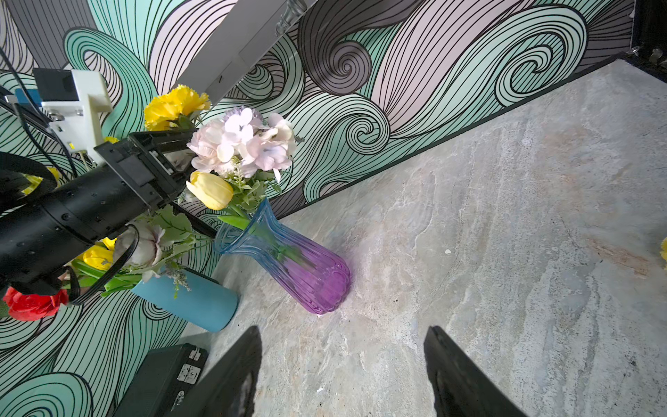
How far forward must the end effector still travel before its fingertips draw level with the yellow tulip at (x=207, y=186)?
It's 16.0 centimeters.
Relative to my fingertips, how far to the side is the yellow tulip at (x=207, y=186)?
13.8 centimeters left, approximately.
